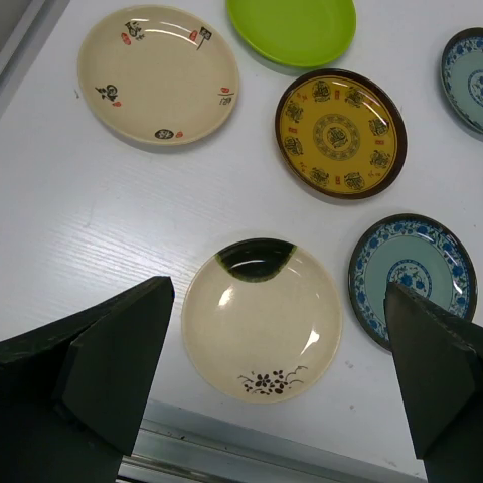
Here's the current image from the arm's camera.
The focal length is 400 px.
Measured only along the gripper's pointing direction, how far away from the fingertips is the lime green plate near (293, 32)? (in centimeters) Round it. Number only.
38
